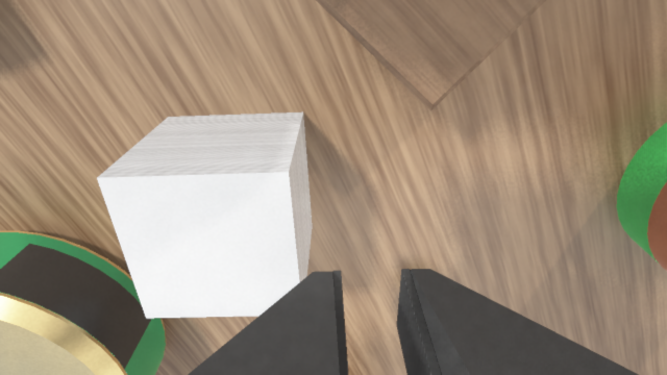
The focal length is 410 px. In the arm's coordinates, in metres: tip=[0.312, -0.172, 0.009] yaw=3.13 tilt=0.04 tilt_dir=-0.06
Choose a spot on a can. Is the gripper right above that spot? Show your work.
Can: at (71, 311)
Where the gripper would land: (360, 202)
Gap right in the picture ≈ -0.085 m
Gap up in the picture ≈ -0.021 m
Picture right, in the arm's axes = (cos(yaw), sin(yaw)) = (cos(3.13), sin(3.13)) = (-1.000, 0.012)
Picture up, in the arm's axes = (-sin(yaw), cos(yaw)) = (-0.012, -1.000)
Move = gap right * picture right + gap up * picture up = -0.085 * (-1.000, 0.012) + (-0.021) * (-0.012, -1.000) = (0.085, 0.020) m
New position = tip + move = (0.312, -0.172) + (0.085, 0.020) = (0.397, -0.152) m
Distance to move = sqrt(0.085^2 + 0.020^2) = 0.087 m
Lined up (within 0.02 m)? 0.087 >= 0.02, so no
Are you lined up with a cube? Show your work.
Cube: at (214, 214)
Where the gripper would land: (360, 202)
Gap right in the picture ≈ -0.033 m
Gap up in the picture ≈ 0.020 m (measured parallel to the ground, though from here the point appears below the landing spot)
Picture right, in the arm's axes = (cos(yaw), sin(yaw)) = (cos(3.13), sin(3.13)) = (-1.000, 0.012)
Picture up, in the arm's axes = (-sin(yaw), cos(yaw)) = (-0.012, -1.000)
Move = gap right * picture right + gap up * picture up = -0.033 * (-1.000, 0.012) + 0.020 * (-0.012, -1.000) = (0.033, -0.020) m
New position = tip + move = (0.312, -0.172) + (0.033, -0.020) = (0.345, -0.192) m
Distance to move = sqrt(0.033^2 + (-0.020)^2) = 0.039 m
Lined up (within 0.02 m)? 0.039 >= 0.02, so no
